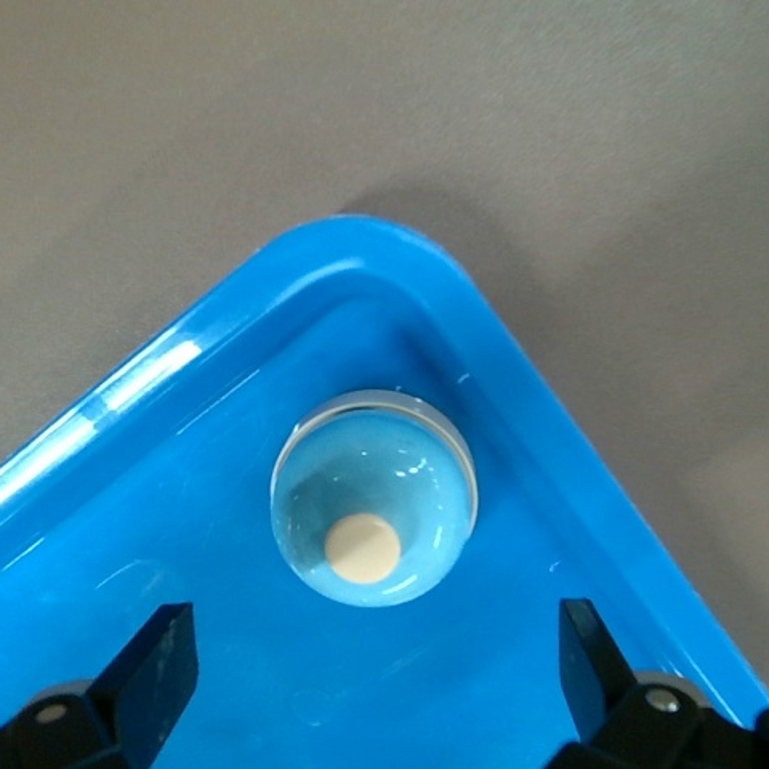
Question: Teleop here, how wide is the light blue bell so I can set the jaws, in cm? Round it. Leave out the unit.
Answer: 6

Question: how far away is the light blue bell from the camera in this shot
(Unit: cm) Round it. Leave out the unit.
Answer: 16

